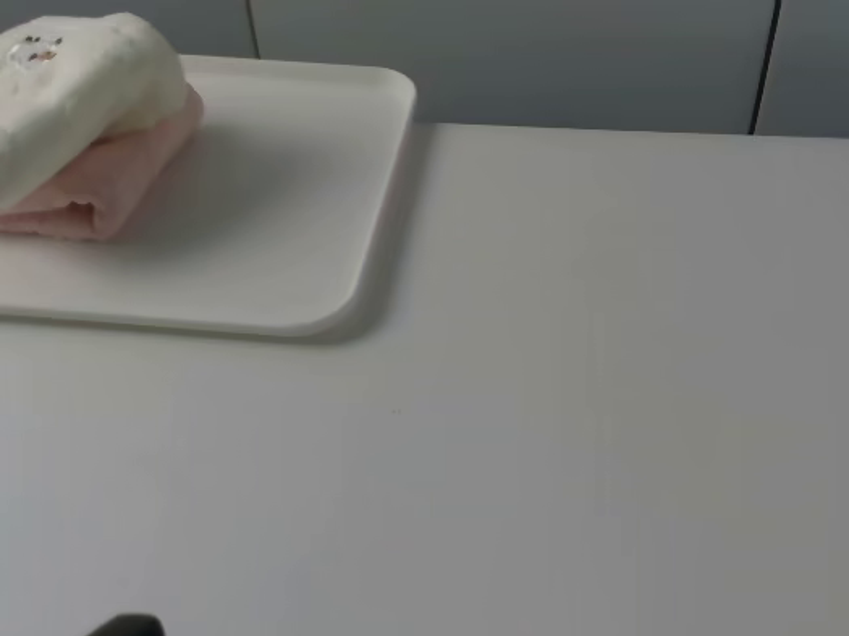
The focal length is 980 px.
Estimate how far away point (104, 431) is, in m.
0.457
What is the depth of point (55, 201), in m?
0.506
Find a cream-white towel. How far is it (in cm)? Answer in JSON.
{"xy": [75, 88], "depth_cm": 48.8}
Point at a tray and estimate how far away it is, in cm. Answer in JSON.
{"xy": [308, 211], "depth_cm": 57.6}
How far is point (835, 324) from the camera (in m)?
0.519
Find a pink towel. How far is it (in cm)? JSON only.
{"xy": [114, 178], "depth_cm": 52.0}
